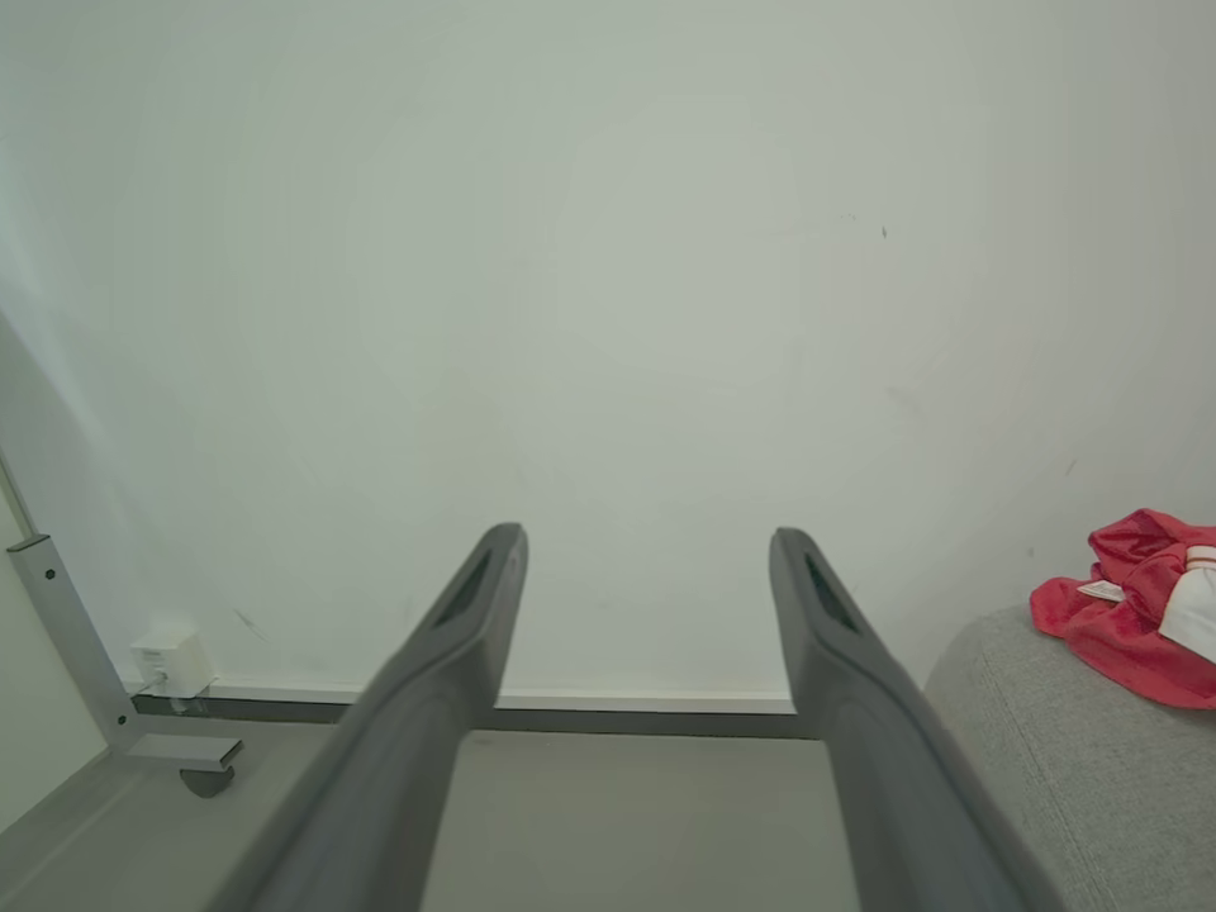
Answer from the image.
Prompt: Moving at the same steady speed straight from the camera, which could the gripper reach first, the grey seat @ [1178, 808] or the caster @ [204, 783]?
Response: the grey seat

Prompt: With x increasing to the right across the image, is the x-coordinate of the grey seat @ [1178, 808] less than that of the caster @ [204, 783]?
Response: no

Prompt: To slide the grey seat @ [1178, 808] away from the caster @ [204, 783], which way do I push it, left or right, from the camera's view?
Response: right

